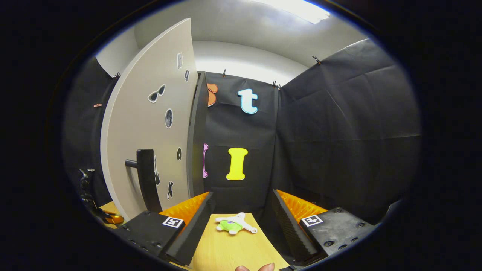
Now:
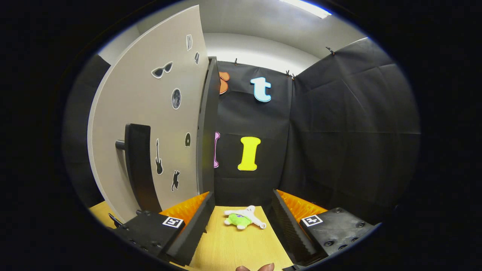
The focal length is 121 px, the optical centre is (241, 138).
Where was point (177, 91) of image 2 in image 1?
[169, 111]
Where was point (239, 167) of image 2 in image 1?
[228, 177]
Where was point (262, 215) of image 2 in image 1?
[252, 221]
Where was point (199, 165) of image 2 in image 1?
[190, 176]
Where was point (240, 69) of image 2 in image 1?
[228, 81]
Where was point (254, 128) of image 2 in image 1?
[241, 139]
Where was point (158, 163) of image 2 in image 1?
[156, 176]
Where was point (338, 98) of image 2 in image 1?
[322, 108]
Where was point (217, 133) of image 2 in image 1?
[205, 145]
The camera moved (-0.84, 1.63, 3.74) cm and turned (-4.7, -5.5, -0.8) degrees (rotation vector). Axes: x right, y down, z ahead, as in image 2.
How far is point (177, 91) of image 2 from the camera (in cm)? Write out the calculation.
Same point in image 1: (169, 111)
Lens distortion: too large to triangulate
Depth: about 19.6 cm
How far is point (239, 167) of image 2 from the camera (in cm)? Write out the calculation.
Same point in image 1: (228, 177)
Lens distortion: too large to triangulate
Depth: about 96.9 cm
